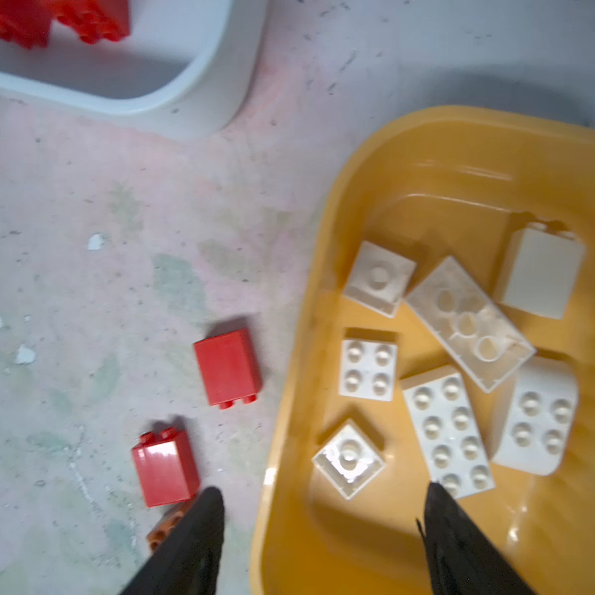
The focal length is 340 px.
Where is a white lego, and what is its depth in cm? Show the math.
Pixel: (450, 302)
Opposite edges: (426, 277), (511, 373)
Apparent span = sqrt((511 - 426)**2 + (373 - 277)**2) = 128 px
Actual span ~ 6.5 cm
Distance from the camera = focal length * actual span / apparent span = 340 * 6.5 / 128 = 17.3 cm
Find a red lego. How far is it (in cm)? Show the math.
Pixel: (228, 366)
Opposite edges: (202, 377), (257, 363)
Apparent span = sqrt((257 - 202)**2 + (377 - 363)**2) = 57 px
Actual span ~ 3.4 cm
Distance from the camera = focal length * actual span / apparent span = 340 * 3.4 / 57 = 20.3 cm
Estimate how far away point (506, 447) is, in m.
0.186
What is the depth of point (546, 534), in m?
0.191
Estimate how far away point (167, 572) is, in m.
0.065
